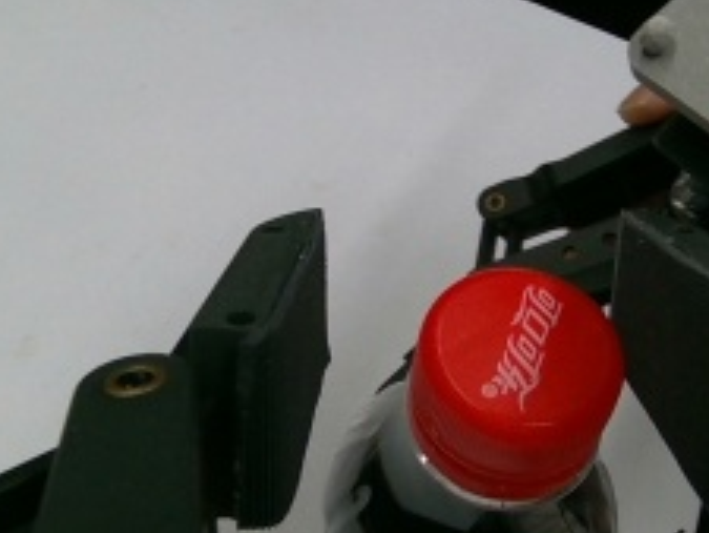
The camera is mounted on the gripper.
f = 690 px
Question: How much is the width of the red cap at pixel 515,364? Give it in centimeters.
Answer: 3.1

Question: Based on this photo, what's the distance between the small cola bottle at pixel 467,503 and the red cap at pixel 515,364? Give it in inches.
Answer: 1.1

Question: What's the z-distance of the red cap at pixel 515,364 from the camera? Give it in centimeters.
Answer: 10.6

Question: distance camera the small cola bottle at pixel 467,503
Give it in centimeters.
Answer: 11.7

